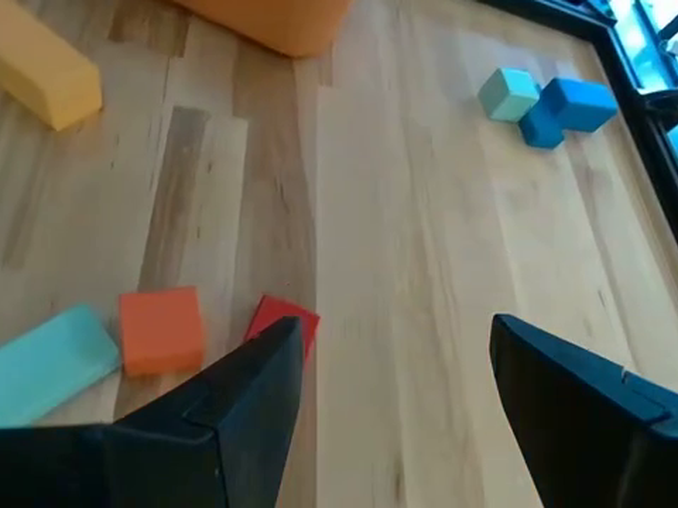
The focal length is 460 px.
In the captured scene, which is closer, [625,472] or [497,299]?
[625,472]

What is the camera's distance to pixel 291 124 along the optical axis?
0.299 metres

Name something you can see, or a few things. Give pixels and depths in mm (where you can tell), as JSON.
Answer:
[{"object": "teal bar", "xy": [19, 370], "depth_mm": 178}, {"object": "red block", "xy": [273, 308]}, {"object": "orange cube", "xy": [163, 328], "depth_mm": 188}]

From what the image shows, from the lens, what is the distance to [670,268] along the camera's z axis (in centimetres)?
36.1

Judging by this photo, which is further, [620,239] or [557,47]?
[557,47]

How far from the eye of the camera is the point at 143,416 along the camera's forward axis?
0.205ft

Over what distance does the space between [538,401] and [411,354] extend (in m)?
0.172

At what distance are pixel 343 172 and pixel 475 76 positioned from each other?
18.3cm

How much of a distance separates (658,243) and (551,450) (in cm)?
37.6

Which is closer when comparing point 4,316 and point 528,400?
point 528,400

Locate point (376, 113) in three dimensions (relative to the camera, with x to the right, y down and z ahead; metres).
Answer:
(0.027, -0.101, 0.330)

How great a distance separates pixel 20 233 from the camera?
0.704 feet

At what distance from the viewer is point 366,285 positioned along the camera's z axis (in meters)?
0.261

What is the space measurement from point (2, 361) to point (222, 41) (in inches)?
9.21

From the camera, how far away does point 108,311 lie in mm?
211

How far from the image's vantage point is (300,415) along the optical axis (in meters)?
0.217

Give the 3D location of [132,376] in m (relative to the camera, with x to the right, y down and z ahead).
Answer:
(-0.089, 0.053, 0.201)

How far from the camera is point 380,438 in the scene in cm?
22.4
